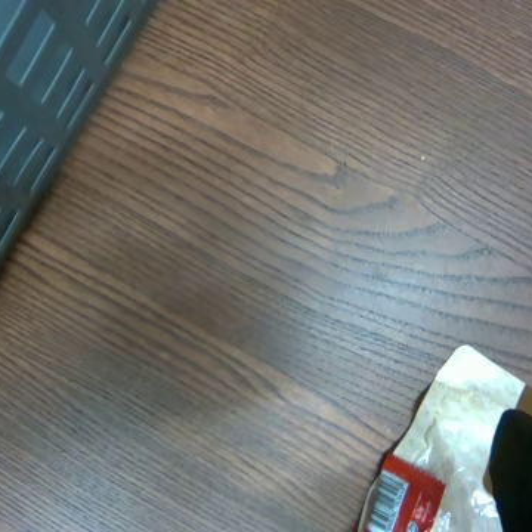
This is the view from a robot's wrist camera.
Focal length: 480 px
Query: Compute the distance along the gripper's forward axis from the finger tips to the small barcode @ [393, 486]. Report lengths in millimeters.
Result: 114 millimeters
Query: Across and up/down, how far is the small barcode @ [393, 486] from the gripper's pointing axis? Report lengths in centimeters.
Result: 9.0 centimeters to the right; 15.4 centimeters down
